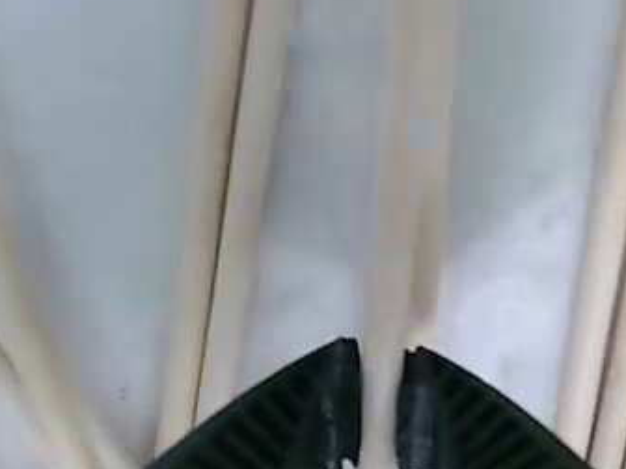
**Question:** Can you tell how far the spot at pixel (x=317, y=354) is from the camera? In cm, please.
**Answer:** It's about 13.0 cm away.

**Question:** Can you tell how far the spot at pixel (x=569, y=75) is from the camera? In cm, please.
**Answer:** It's about 12.2 cm away.

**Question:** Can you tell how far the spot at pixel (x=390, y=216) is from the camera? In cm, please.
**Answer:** It's about 13.1 cm away.

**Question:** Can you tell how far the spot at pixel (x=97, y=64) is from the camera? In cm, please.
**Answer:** It's about 12.7 cm away.

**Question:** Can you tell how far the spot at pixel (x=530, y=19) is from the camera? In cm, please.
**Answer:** It's about 12.0 cm away.

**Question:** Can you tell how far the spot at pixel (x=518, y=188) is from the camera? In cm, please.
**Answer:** It's about 12.8 cm away.

